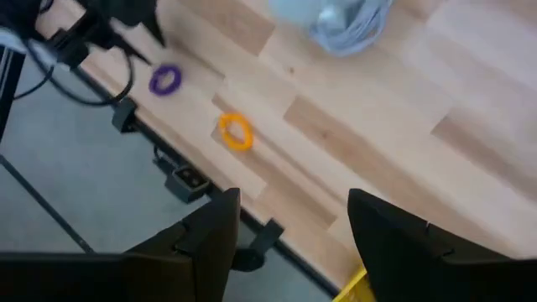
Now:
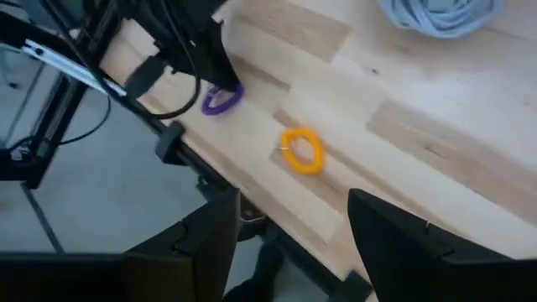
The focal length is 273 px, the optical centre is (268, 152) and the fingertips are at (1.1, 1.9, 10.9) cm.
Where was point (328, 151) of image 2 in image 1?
[255, 134]
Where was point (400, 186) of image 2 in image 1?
[305, 164]
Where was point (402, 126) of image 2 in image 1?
[308, 118]
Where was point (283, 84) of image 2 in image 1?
[219, 73]
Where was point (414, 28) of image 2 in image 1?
[320, 43]
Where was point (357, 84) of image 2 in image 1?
[277, 79]
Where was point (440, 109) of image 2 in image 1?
[334, 108]
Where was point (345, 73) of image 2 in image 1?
[269, 68]
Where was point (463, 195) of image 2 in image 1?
[345, 172]
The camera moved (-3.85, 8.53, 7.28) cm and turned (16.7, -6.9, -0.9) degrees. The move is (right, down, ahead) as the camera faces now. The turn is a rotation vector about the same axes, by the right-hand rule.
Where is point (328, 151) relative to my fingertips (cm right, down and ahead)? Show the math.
Same point in image 1: (255, 134)
Lens distortion: small
With the camera's turn undone = (255, 134) rotated by (-16.7, 6.9, 0.9) degrees = (288, 215)
Parallax in y = 215 - 151 = 64 px
Pixels from centre = 215 - 152 = 63 px
Depth = (focal length × move down - pixels from centre × move ahead) / parallax = (273 × 8.53 - 63 × 7.28) / 64 = (2328.69 - 458.64) / 64 = 1870.05 / 64 = 29.2 cm
Right of the camera = (x - centre x) × depth / focal length = (328 - 268) × 29.2 / 273 = 6.4 cm
Down from the camera = (y - centre y) × depth / focal length = (151 - 152) × 29.2 / 273 = -0.1 cm
From the fingertips = (right, down, depth) - fingertips = (6.4, -0.1, 29.2) - (1.1, 1.9, 10.9) = (5.3, -2.0, 18.3) cm
Between the fingers? no
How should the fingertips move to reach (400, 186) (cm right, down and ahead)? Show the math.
Same point in image 1: (305, 164)
Lens distortion: small
With the camera's turn undone = (305, 164) rotated by (-16.7, 6.9, 0.9) degrees = (342, 250)
Parallax in y = 250 - 186 = 64 px
Pixels from centre = 250 - 152 = 98 px
Depth = (focal length × move down - pixels from centre × move ahead) / parallax = (273 × 8.53 - 98 × 7.28) / 64 = (2328.69 - 713.44) / 64 = 1615.25 / 64 = 25.2 cm
Right of the camera = (x - centre x) × depth / focal length = (400 - 268) × 25.2 / 273 = 12.2 cm
Down from the camera = (y - centre y) × depth / focal length = (186 - 152) × 25.2 / 273 = 3.1 cm
From the fingertips = (right, down, depth) - fingertips = (12.2, 3.1, 25.2) - (1.1, 1.9, 10.9) = (11.1, 1.2, 14.3) cm
Between the fingers? no
